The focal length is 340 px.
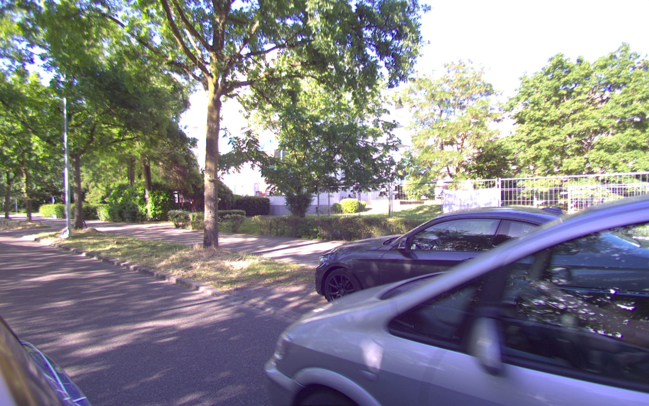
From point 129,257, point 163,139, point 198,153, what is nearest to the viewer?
point 129,257

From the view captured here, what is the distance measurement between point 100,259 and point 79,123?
1171 cm

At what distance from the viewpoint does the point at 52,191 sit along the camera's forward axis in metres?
69.3

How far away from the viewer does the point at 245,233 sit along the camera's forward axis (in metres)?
16.7

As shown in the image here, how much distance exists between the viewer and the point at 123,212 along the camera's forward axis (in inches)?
990

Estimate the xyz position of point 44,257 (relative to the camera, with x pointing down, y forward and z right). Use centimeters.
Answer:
(172, 1070, -873)

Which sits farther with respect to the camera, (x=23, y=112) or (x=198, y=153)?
(x=198, y=153)

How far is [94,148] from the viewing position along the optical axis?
17570 mm

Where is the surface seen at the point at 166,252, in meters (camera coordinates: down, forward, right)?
(1.53, 10.41, -4.74)

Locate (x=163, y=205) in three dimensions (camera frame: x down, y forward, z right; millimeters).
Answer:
(253, 24653, -11374)

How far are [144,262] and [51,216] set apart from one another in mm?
41874

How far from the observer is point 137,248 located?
38.9ft

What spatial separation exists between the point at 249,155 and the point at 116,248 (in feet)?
23.5

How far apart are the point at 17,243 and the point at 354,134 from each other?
1630 centimetres

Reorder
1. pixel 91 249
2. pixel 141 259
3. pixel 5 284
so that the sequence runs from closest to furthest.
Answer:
pixel 5 284 → pixel 141 259 → pixel 91 249

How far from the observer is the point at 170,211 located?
24934 mm

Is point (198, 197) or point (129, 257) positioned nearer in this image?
point (129, 257)

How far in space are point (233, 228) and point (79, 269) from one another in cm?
850

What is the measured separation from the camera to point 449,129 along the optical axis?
2573 cm

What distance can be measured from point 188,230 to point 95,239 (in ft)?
15.9

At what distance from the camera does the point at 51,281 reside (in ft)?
23.2

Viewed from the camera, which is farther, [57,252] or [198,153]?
[198,153]

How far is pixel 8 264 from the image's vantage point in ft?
30.5
